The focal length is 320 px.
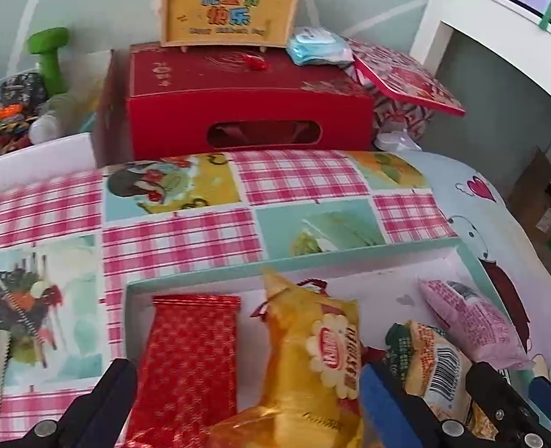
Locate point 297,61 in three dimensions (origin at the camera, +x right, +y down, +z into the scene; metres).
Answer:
(0.039, -0.255, 0.452)

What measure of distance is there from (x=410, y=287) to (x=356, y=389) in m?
0.156

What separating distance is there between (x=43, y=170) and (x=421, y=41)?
0.692 m

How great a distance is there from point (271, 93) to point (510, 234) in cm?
35.6

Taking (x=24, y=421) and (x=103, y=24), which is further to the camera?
(x=103, y=24)

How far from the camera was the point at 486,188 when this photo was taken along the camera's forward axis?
15.86 inches

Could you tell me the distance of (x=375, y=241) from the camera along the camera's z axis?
0.938 feet

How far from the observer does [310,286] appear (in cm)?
20.8

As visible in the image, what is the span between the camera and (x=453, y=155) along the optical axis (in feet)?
3.218

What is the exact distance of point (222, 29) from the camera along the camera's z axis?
1.393 feet

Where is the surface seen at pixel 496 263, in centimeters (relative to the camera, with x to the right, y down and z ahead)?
(24.6, 3.2, 29.3)

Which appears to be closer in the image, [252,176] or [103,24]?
[252,176]

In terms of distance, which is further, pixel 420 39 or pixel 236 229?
pixel 420 39

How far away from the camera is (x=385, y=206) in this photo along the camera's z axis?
310mm

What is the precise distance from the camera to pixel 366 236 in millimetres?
284

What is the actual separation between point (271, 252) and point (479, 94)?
0.945 m

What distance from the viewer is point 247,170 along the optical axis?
298 mm

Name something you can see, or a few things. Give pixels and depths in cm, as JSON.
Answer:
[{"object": "golden-yellow bread packet", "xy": [313, 378], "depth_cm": 11.5}, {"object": "red diamond-patterned packet", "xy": [191, 378], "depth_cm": 15.1}, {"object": "cloth", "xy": [170, 242], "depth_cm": 23.7}]
